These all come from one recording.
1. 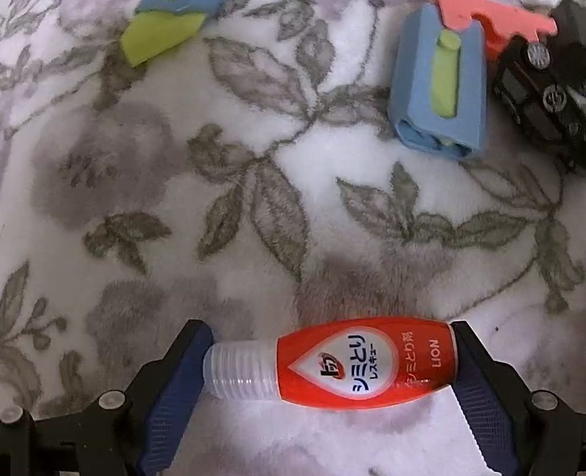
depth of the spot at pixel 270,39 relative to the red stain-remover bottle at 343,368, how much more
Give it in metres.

Around 0.050 m, I think.

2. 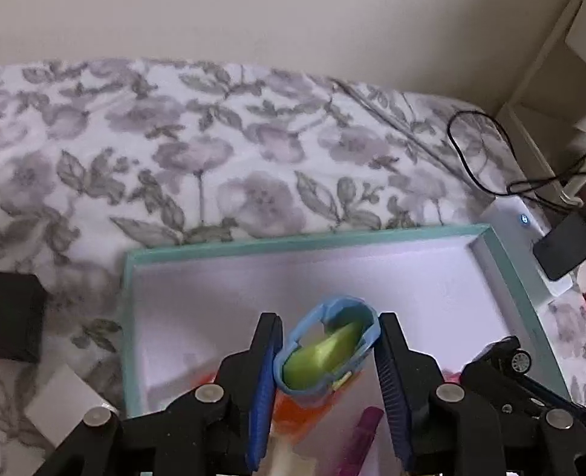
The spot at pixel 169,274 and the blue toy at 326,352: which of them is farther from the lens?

The spot at pixel 169,274 is the more distant one.

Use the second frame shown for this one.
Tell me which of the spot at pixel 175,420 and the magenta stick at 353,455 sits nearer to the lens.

The spot at pixel 175,420 is the nearer one.

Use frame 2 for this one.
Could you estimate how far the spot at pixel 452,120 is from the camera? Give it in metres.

That's 0.441 m.

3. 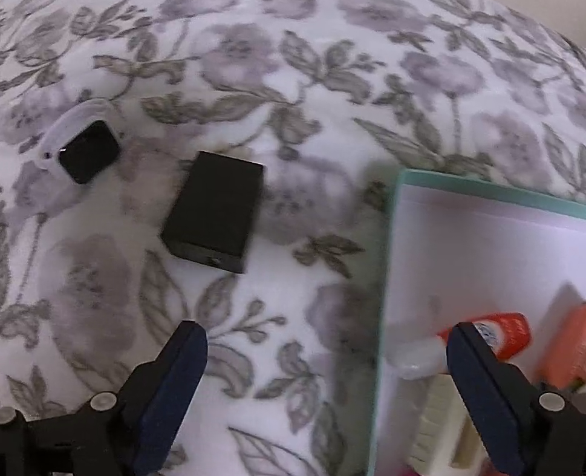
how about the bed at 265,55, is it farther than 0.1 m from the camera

yes

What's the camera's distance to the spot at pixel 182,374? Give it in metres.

It's 0.094 m away.

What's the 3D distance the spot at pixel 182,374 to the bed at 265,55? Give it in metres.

roughly 0.222 m

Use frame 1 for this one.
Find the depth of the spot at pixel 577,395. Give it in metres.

The camera is 0.115 m from the spot at pixel 577,395.

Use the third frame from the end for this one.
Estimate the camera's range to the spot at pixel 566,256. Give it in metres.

I'd estimate 0.128 m.

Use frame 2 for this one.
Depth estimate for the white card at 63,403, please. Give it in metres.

Somewhere near 0.159 m.

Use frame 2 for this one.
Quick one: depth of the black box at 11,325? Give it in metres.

It's roughly 0.170 m from the lens.

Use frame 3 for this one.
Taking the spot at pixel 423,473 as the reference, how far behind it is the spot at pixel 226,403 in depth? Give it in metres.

It's 0.036 m farther away.

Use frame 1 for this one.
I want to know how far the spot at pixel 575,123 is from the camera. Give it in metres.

It's 0.111 m away.

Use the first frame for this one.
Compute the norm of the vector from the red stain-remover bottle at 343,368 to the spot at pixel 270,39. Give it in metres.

It's about 0.136 m.

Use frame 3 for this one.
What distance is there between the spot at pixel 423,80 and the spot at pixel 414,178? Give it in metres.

It comes to 0.107 m.

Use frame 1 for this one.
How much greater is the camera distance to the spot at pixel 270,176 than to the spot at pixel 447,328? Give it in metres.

Roughly 0.030 m.

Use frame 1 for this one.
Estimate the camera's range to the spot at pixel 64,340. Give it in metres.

Its depth is about 0.122 m.

